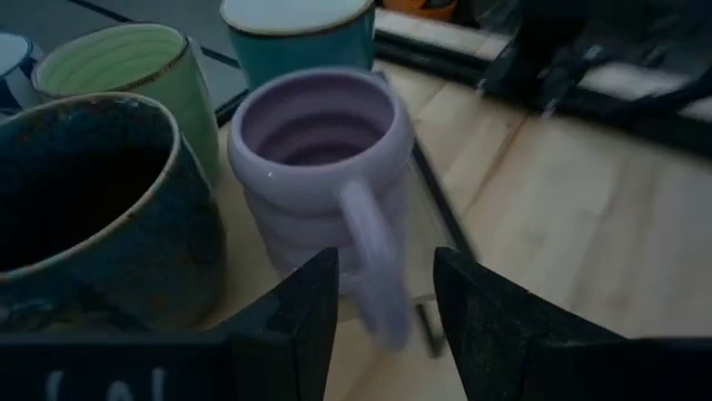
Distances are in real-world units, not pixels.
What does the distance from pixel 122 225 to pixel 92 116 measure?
0.273 ft

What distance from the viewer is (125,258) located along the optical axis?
12.8 cm

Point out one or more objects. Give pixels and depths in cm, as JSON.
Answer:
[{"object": "ribbed lavender mug", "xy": [324, 167], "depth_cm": 14.3}]

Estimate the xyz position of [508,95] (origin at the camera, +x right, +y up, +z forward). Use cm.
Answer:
(23.5, 16.9, 56.1)

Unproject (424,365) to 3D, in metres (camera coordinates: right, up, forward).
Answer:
(0.061, -0.151, 0.334)

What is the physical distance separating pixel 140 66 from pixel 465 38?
640mm

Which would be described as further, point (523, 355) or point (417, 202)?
point (417, 202)

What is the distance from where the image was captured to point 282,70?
207 mm

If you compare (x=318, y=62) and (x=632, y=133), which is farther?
(x=632, y=133)

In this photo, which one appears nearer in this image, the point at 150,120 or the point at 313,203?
the point at 313,203

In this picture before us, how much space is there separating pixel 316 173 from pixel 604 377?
0.375 ft

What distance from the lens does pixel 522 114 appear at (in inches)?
22.01

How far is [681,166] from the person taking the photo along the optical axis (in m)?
0.476

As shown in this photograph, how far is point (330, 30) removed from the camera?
197 millimetres

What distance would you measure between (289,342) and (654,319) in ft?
1.425

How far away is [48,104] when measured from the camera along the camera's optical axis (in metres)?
0.163

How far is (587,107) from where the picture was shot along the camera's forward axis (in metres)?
0.520

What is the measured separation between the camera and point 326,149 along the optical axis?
0.204m
